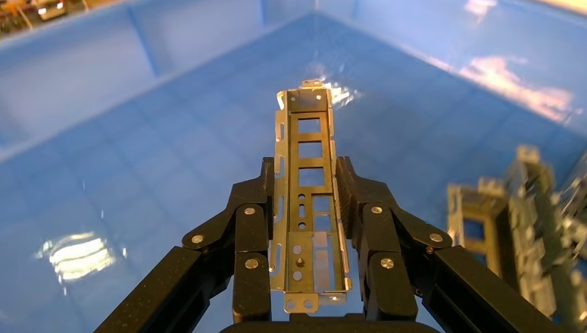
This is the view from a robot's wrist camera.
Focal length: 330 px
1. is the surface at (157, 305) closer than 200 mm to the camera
Yep.
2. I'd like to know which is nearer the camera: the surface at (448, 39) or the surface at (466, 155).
The surface at (466, 155).
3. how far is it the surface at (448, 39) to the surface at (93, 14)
307 mm.
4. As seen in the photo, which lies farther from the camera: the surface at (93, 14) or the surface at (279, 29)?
The surface at (279, 29).
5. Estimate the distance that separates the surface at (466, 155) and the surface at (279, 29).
253 mm.
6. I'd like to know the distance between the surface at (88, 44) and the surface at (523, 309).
326 mm.
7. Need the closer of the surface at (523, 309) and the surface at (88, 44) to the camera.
The surface at (523, 309).
